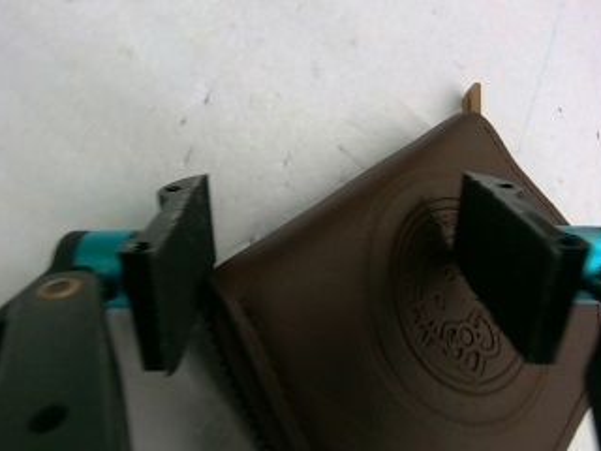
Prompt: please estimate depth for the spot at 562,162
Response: about 16.9 cm

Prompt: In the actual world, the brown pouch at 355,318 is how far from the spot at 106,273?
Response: about 5.1 cm

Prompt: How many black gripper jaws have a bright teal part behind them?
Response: Two.

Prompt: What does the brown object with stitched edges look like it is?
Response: A leather-like wallet or pouch.

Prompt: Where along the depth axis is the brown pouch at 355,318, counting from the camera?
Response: about 9.0 cm

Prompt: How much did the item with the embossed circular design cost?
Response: Can't tell from the photo.

